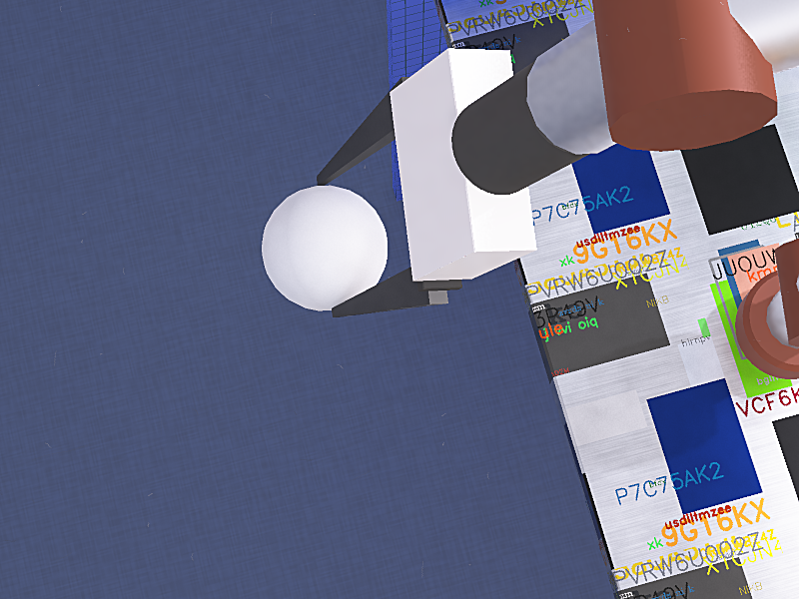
Give the depth of the ball at pixel [324, 247] relative to the camera.
Answer:
2.6 feet
Where along the depth axis is the spot at pixel [377, 376], counting from the camera?
Answer:
6.5 feet
Work out whether the spot at pixel [444, 314] or the spot at pixel [740, 335] is the more distant one.
Answer:
the spot at pixel [444, 314]
For this image, determine the depth of the spot at pixel [310, 313].
Answer:
6.6 feet
